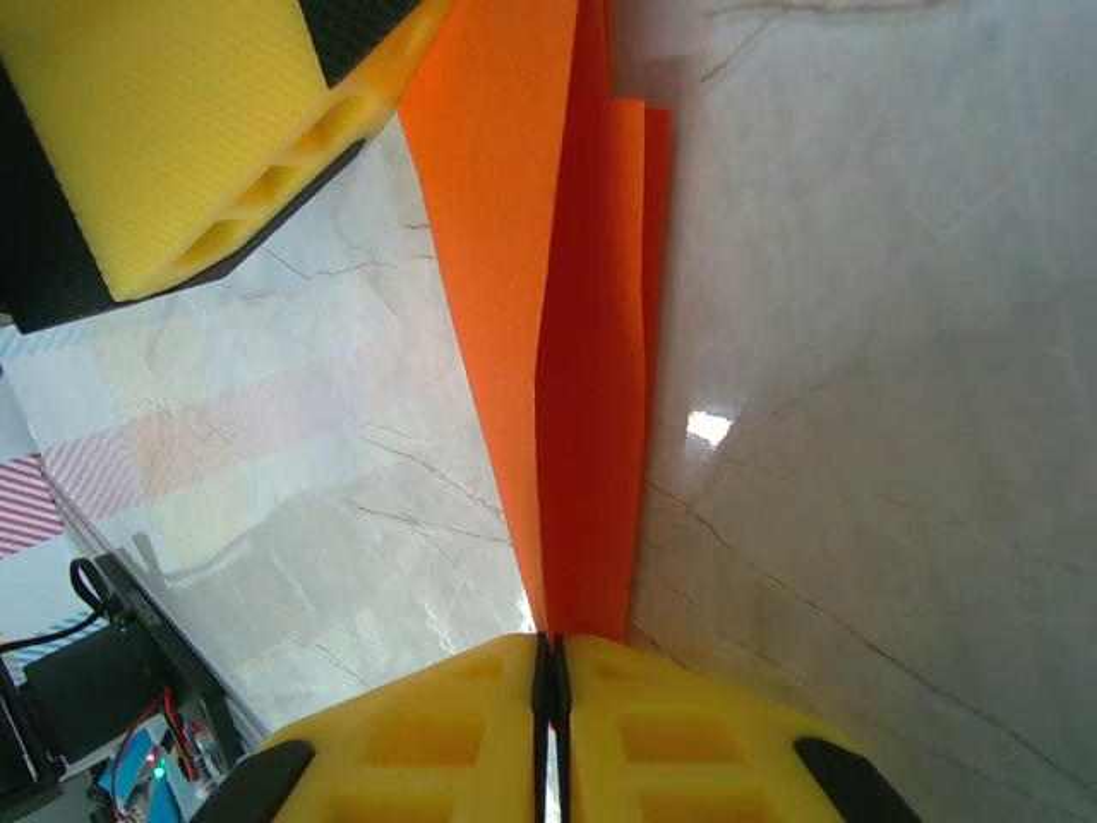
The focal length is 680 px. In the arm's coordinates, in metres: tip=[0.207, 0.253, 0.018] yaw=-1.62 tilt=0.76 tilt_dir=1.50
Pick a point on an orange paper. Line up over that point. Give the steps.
Orange paper: pixel (592, 395)
Going straight down, the gripper lands at: (600, 628)
Offset right in the picture ≈ 0.001 m
Offset up in the picture ≈ 0.039 m
Picture right, in the arm's axes = (cos(yaw), sin(yaw)) = (cos(-1.62), sin(-1.62)) = (-0.049, -0.999)
Picture up, in the arm's axes = (-sin(yaw), cos(yaw)) = (0.999, -0.049)
Move = offset right × picture right + offset up × picture up = 0.001 × (-0.049, -0.999) + 0.039 × (0.999, -0.049) = (0.039, -0.003) m
Goal = tip + move = (0.207, 0.253) + (0.039, -0.003) = (0.246, 0.250) m
Length of the move = √(0.039² + (-0.003)²) = 0.039 m
Lined up before the move (within 0.02 m)? 0.039 ≥ 0.02, so no
